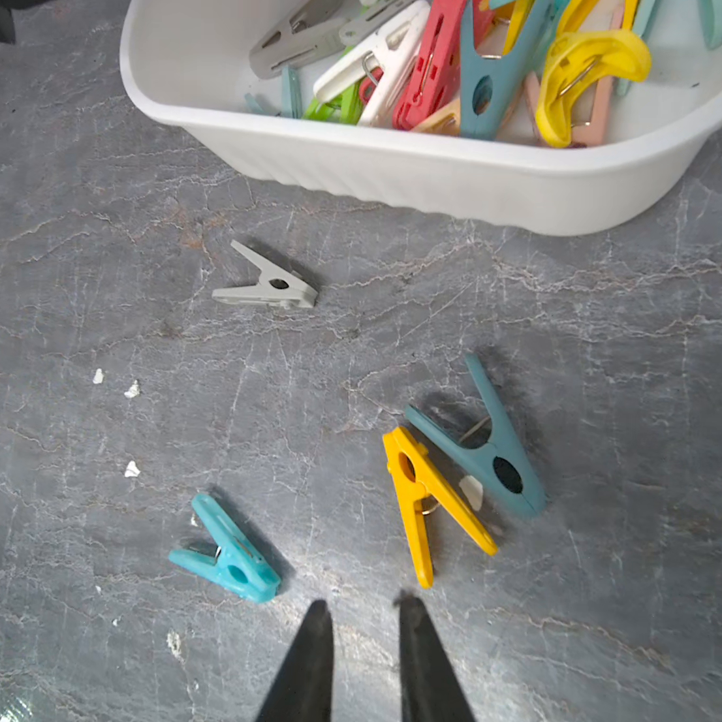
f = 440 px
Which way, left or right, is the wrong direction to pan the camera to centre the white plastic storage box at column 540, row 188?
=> left
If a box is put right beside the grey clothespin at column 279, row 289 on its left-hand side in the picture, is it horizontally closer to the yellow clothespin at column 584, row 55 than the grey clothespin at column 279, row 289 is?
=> no
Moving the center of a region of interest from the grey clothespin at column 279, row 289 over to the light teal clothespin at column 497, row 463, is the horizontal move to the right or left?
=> right
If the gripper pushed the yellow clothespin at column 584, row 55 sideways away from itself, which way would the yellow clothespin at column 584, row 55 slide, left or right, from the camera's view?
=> right
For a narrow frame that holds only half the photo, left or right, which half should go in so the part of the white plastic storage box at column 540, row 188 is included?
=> right
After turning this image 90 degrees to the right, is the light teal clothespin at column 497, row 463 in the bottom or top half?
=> bottom
